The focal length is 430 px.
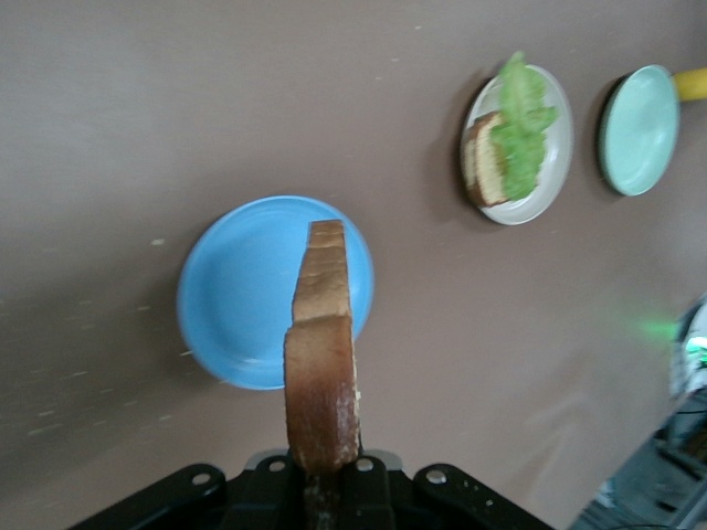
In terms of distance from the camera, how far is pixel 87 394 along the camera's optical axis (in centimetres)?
37.7

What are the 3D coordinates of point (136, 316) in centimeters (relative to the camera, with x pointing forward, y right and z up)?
(38.4, -19.9, -4.2)

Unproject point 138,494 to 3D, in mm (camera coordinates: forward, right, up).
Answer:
(104, -54, -55)

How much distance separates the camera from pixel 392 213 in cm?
50.1

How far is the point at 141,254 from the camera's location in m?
0.38

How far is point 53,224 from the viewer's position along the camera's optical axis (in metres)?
0.34

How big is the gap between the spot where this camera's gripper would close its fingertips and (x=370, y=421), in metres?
0.41

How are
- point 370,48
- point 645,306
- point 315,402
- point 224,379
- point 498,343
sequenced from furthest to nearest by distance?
point 645,306
point 498,343
point 370,48
point 224,379
point 315,402

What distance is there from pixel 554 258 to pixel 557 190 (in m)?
0.12

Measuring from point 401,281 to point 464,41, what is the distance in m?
0.29

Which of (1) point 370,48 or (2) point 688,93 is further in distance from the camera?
(2) point 688,93

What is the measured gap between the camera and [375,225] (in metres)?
0.49

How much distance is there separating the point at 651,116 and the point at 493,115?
1.300 ft

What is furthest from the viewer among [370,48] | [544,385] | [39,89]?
[544,385]

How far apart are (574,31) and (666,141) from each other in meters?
0.29

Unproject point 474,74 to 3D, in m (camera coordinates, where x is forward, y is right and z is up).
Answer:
(0.519, 0.143, 0.238)

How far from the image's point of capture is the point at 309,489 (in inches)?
4.44

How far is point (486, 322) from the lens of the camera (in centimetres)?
62.2

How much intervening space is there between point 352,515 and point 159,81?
1.234ft

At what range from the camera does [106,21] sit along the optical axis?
0.33m

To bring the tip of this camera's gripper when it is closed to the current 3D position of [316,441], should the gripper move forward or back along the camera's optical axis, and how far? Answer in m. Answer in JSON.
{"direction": "back", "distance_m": 0.055}

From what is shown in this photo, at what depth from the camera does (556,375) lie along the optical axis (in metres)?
0.74

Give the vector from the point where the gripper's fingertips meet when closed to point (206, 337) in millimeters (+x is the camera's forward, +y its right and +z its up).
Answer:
(239, -132, -2)

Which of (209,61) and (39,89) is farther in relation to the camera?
(209,61)

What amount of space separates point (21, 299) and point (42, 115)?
14.5 centimetres

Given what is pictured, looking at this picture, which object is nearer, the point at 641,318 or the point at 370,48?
the point at 370,48

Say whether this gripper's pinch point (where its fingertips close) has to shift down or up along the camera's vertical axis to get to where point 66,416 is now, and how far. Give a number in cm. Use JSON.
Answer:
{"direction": "down", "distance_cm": 6.7}
